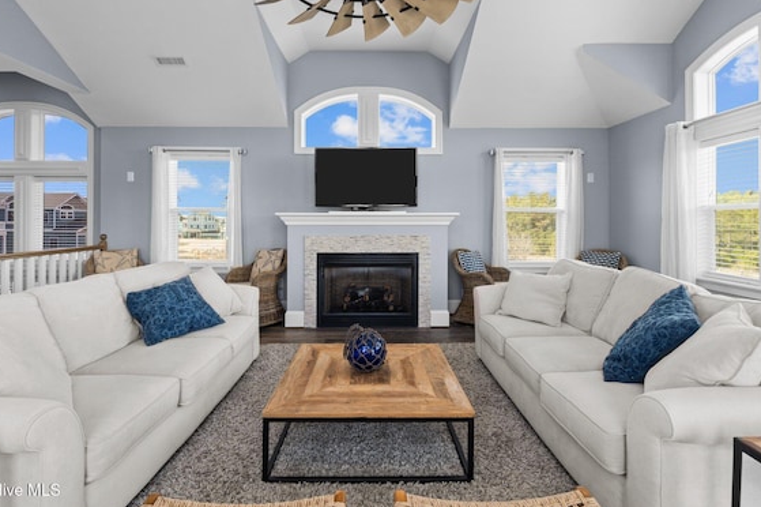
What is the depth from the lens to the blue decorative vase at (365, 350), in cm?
223.0
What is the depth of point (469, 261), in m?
4.980
